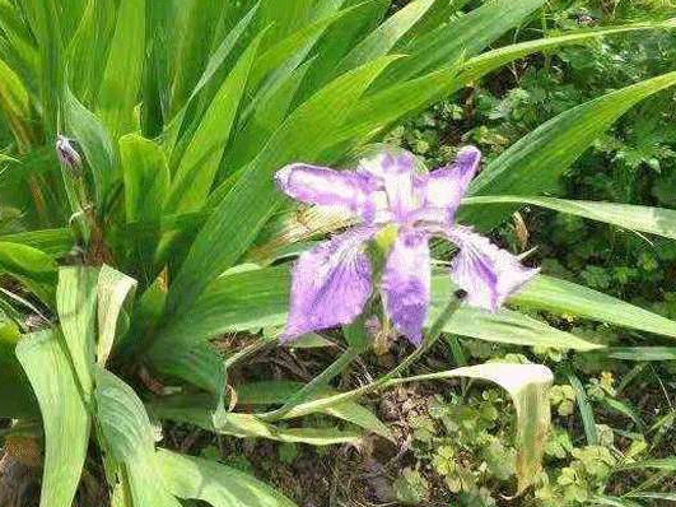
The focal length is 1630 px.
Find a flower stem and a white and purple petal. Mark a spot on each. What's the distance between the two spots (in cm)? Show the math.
Flower stem: pixel (391, 373), depth ≈ 67.0 cm
White and purple petal: pixel (408, 283), depth ≈ 58.8 cm
Offset across the image ≈ 4.5 cm
Depth offset = 67.0 − 58.8 = 8.2 cm
Straight-line distance = √(offset across the image² + depth offset²) = √(4.5² + 8.2²) = 9.4 cm
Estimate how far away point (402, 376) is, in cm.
91.4
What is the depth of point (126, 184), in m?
0.777
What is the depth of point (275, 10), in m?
0.866
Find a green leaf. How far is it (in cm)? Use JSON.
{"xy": [260, 186], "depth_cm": 75.1}
